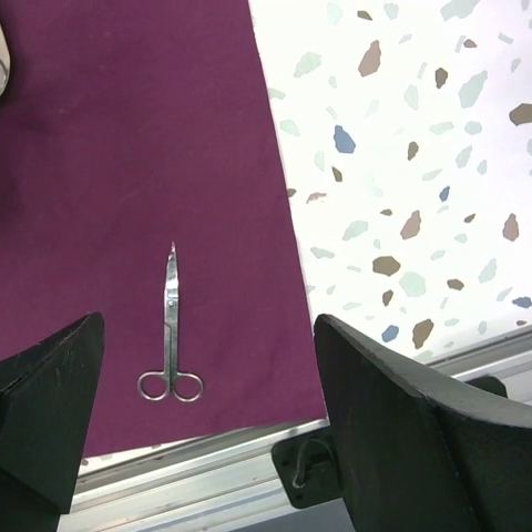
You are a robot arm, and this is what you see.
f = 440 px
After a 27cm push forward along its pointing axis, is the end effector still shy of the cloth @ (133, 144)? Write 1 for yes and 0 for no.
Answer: 0
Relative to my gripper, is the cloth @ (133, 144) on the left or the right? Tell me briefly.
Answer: From what I can see, left.
